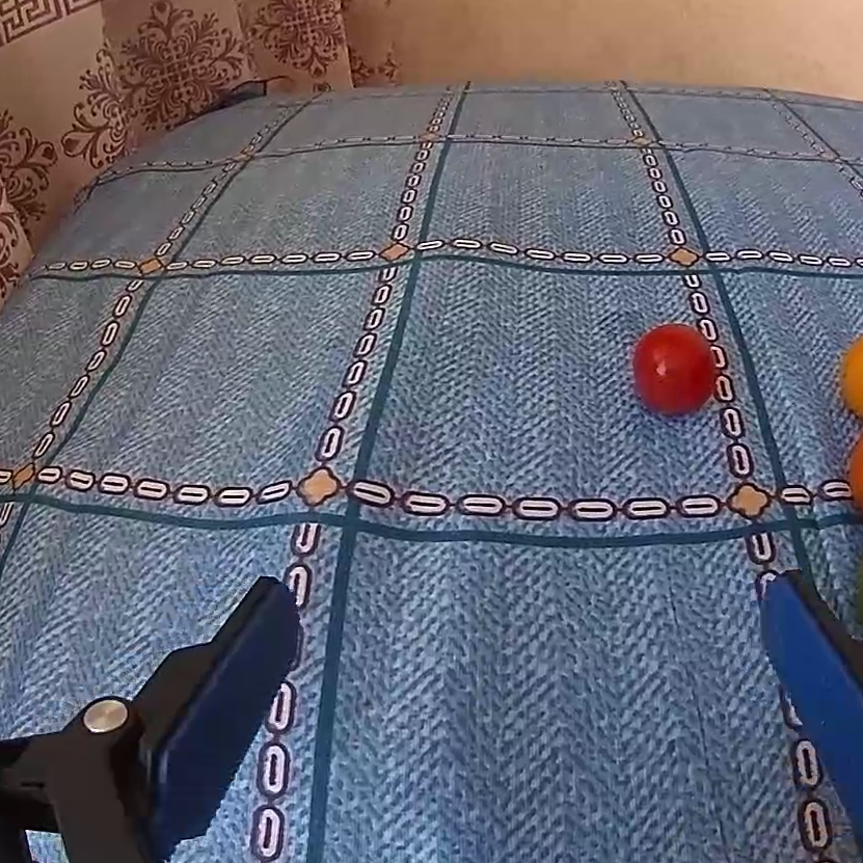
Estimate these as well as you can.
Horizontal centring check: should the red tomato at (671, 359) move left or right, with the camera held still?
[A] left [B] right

A

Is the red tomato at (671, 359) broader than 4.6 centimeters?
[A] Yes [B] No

B

